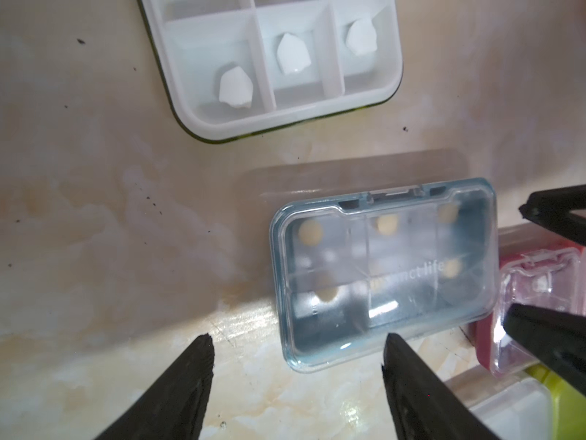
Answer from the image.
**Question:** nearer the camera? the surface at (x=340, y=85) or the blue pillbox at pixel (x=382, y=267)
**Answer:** surface at (x=340, y=85)

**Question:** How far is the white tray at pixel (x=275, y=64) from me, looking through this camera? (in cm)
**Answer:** 9.9

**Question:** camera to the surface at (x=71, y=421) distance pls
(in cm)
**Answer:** 10.4

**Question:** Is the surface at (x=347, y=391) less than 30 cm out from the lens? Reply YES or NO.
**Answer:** YES

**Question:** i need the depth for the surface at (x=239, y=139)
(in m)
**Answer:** 0.103

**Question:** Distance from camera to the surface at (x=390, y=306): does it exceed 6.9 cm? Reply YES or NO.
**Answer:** YES

